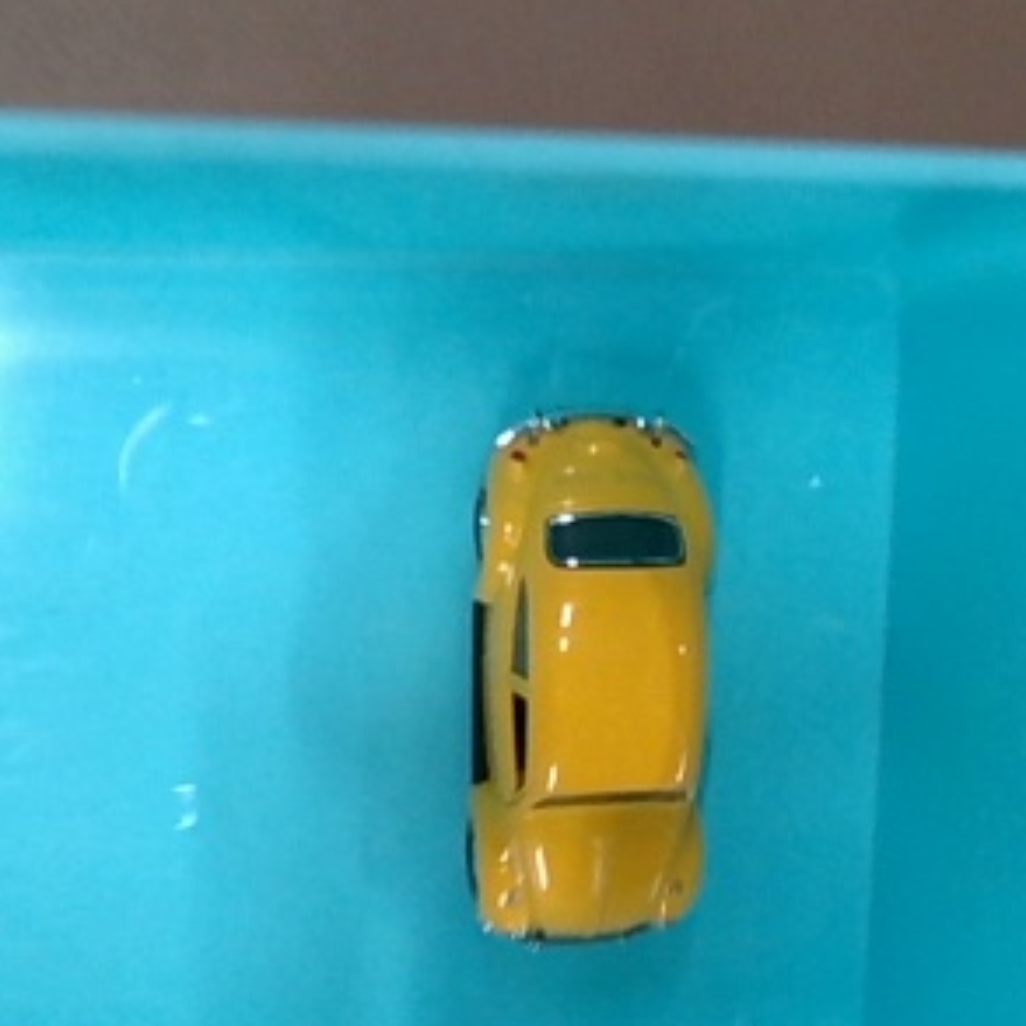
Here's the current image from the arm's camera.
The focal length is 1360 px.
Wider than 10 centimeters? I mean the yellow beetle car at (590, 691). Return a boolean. false
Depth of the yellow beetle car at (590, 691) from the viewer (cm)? From the lens, the yellow beetle car at (590, 691) is about 22.8 centimeters away.
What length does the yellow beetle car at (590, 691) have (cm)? The maximum extent of the yellow beetle car at (590, 691) is roughly 9.1 centimeters.
